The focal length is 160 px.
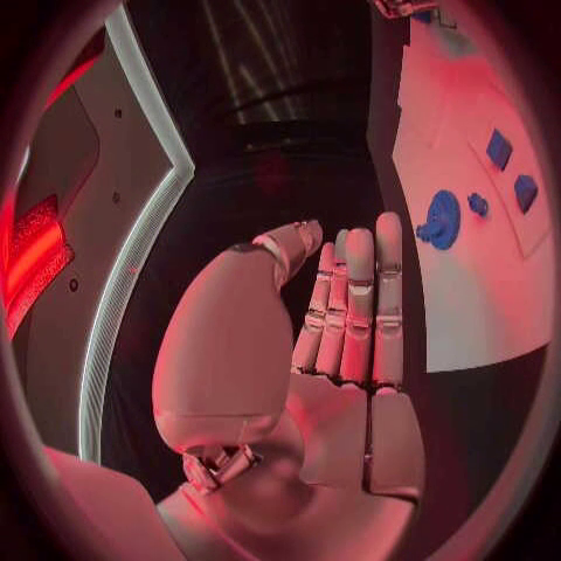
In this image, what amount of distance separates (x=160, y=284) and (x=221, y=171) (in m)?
0.935

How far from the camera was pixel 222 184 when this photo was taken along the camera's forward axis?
115.3 cm

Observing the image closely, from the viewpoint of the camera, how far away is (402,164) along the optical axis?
25.4cm

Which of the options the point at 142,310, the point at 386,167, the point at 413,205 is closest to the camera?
the point at 413,205

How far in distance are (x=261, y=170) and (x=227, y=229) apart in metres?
0.495

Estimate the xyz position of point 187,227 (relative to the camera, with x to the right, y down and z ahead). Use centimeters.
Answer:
(-71.0, -32.0, 103.9)

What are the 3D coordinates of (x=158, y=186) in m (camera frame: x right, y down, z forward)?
(-1.143, -0.696, 1.095)

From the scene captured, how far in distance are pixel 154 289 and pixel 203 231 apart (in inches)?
18.97

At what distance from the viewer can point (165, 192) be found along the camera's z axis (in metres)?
1.143

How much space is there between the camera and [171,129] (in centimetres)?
115.7

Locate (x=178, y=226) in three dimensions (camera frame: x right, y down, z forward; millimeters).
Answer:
(-830, -348, 1076)

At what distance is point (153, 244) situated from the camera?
1.060 meters

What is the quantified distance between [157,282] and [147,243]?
362 mm

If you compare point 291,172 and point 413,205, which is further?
point 291,172

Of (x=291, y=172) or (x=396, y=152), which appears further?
(x=291, y=172)

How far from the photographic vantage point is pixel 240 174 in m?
1.144

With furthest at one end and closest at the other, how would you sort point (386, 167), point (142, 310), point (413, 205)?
1. point (142, 310)
2. point (386, 167)
3. point (413, 205)

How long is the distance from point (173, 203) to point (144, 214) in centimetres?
29.1

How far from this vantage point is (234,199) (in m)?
1.028

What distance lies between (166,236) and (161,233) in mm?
111

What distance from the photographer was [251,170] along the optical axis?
1.129m

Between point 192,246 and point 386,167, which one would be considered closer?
point 386,167

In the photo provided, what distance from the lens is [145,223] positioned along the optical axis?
100.4cm
